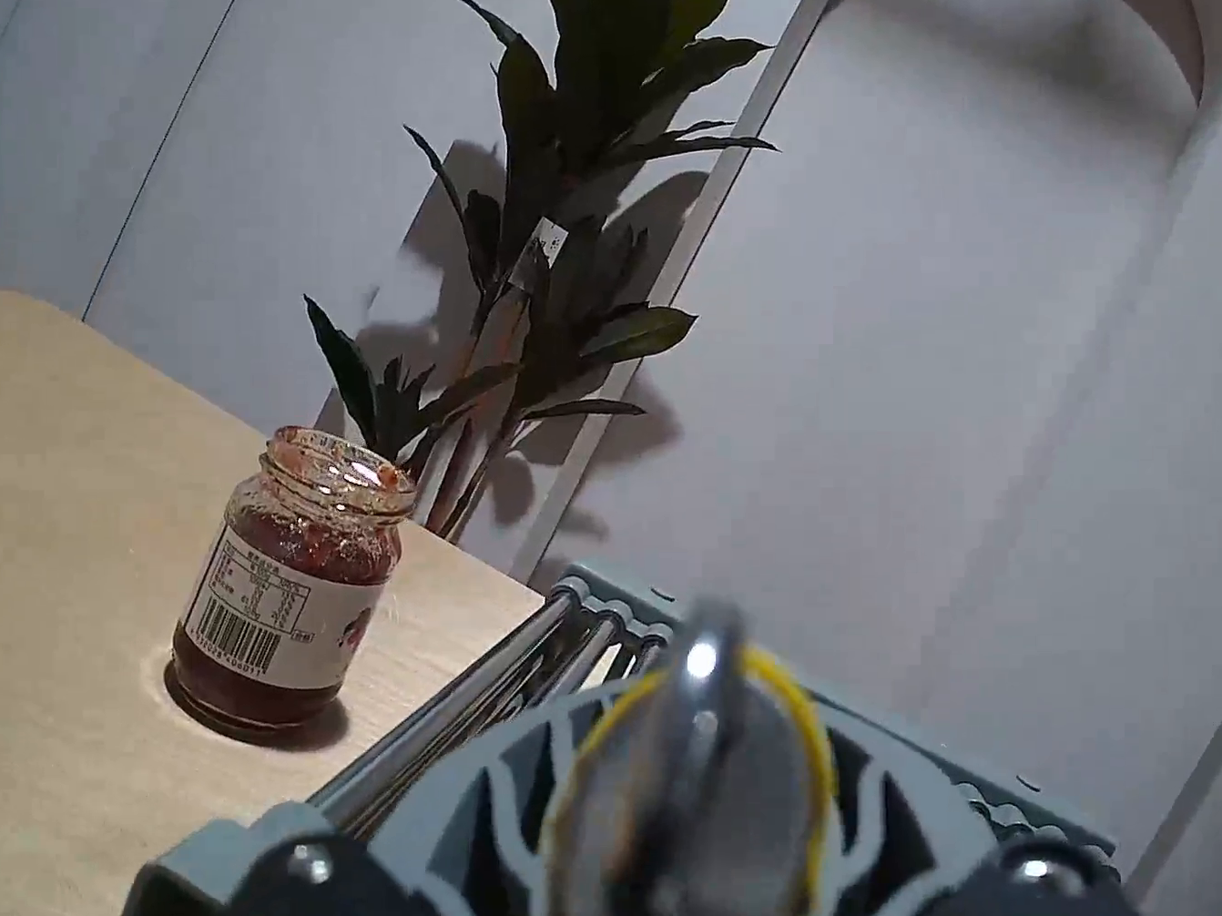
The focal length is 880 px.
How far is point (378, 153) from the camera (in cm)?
191.8
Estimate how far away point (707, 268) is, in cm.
184.7
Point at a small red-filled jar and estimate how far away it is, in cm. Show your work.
Location: (308, 549)
Opposite edges: (221, 727), (353, 445)
Apparent span = √((353 - 221)² + (727 - 445)²) = 311 px
Physical span ≈ 10.0 cm
Depth = focal length · physical span / apparent span = 880 · 10.0 / 311 = 28.3 cm
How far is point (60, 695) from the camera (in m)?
0.241
